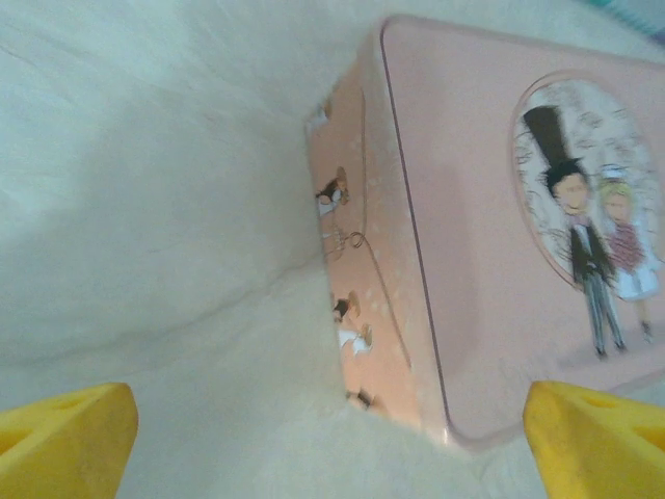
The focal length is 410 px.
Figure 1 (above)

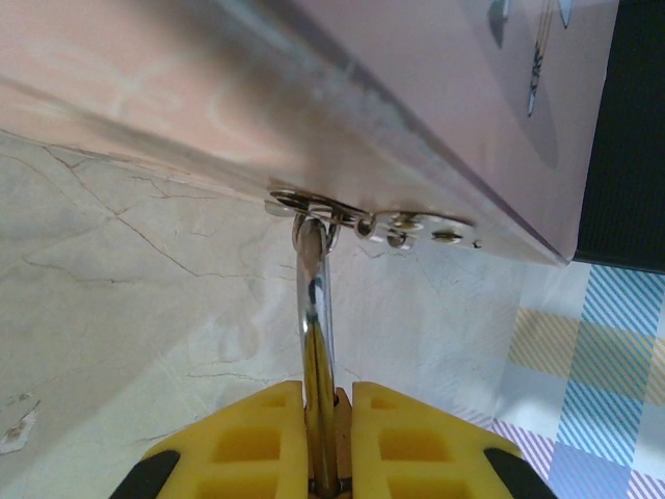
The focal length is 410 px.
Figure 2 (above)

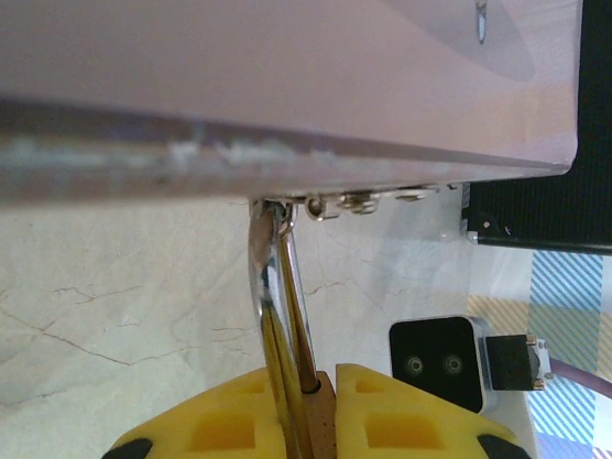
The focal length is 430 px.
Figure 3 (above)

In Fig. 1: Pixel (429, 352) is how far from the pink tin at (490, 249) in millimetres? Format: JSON {"result_mm": 51}
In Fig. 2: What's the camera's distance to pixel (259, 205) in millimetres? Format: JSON {"result_mm": 138}
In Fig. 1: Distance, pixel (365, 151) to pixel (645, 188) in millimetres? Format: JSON {"result_mm": 161}
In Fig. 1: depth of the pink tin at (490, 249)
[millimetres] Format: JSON {"result_mm": 165}
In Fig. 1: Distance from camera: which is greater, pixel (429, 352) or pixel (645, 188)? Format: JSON {"result": "pixel (645, 188)"}
